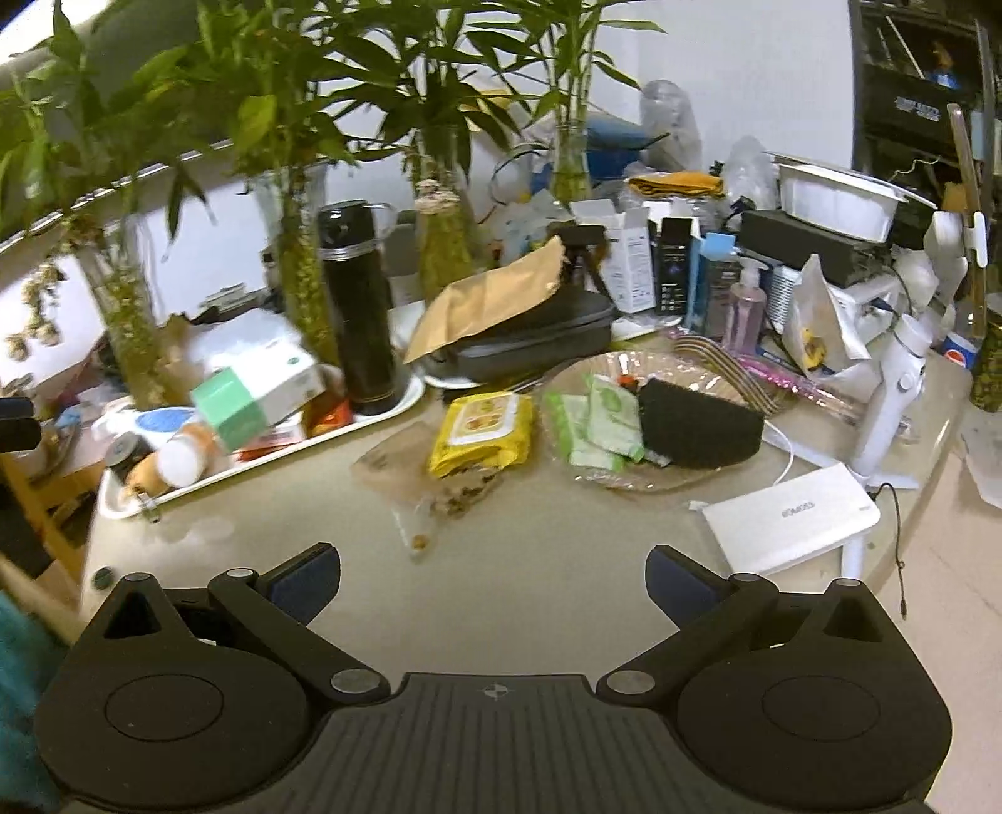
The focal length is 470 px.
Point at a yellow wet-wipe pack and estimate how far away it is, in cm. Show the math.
Pixel: (485, 431)
Opposite edges: (436, 438), (531, 426)
Apparent size = √((531 - 436)² + (438 - 426)²) = 96 px
Actual size ≈ 9.0 cm
Depth = focal length · actual size / apparent size = 470 · 9.0 / 96 = 44.1 cm
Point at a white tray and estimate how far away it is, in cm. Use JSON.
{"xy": [109, 507], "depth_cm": 40.4}
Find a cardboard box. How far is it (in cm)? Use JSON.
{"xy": [273, 380], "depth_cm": 44.7}
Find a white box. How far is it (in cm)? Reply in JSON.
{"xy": [627, 270], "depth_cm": 65.0}
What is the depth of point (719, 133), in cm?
107.1
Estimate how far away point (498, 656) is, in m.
0.30
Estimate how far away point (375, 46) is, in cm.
45.3
